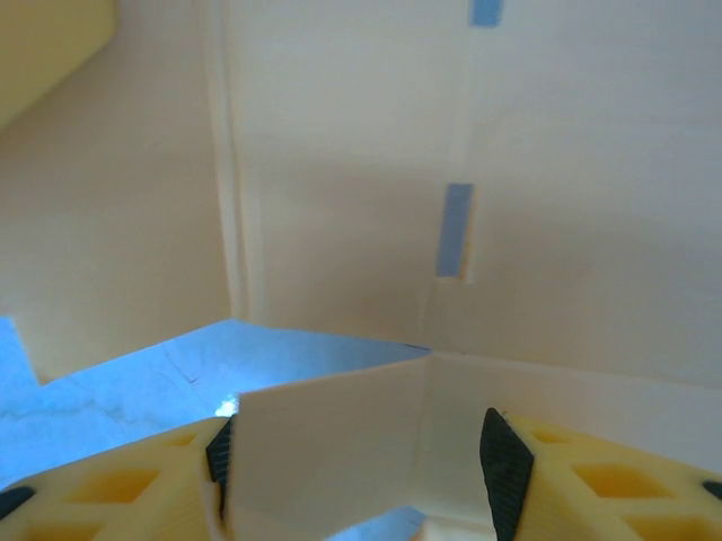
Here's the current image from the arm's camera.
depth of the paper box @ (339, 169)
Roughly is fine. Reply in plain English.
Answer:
The distance from the camera to the paper box @ (339, 169) is 9 centimetres.
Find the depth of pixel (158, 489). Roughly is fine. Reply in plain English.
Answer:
Along the camera's viewing axis, pixel (158, 489) is 6 centimetres out.
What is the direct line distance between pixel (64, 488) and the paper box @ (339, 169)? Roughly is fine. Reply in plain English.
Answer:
Between pixel (64, 488) and the paper box @ (339, 169), the distance is 7 centimetres.
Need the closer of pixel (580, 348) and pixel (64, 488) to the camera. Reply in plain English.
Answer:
Of pixel (580, 348) and pixel (64, 488), the one in front from the camera's view is pixel (64, 488).
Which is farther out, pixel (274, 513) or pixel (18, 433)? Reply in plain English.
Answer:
For pixel (274, 513) versus pixel (18, 433), the deeper object is pixel (18, 433).
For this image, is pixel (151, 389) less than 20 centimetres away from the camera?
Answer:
yes
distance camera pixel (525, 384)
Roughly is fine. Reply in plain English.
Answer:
From the lens, pixel (525, 384) is about 10 centimetres away.
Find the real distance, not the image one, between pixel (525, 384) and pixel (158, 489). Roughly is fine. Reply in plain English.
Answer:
As the crow flies, pixel (525, 384) to pixel (158, 489) is 8 centimetres.
